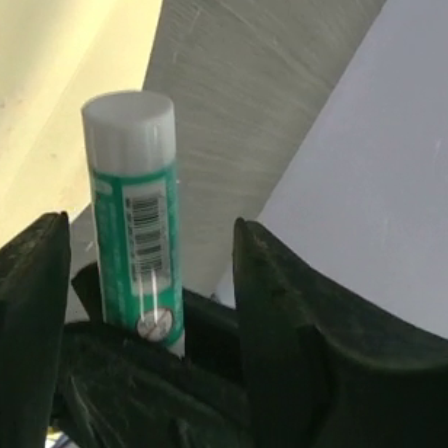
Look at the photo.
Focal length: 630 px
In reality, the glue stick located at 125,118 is 0.018 m wide.
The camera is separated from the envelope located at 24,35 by 0.280 m.
